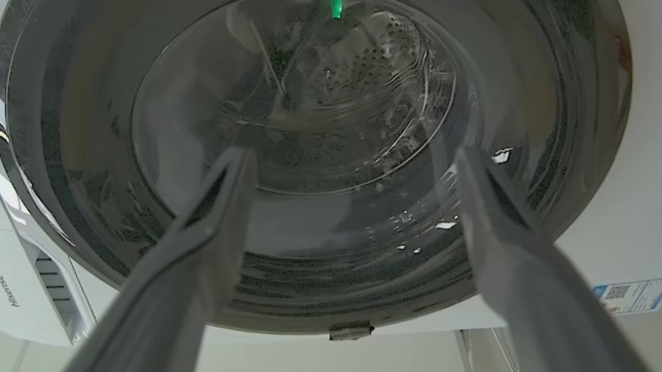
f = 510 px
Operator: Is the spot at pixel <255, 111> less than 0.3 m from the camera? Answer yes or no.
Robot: no
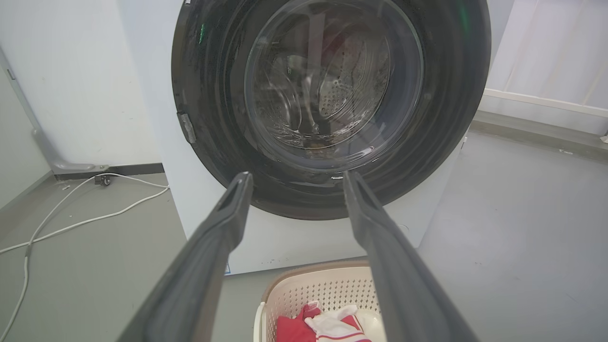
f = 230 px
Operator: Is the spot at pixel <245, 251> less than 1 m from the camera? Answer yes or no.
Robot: yes
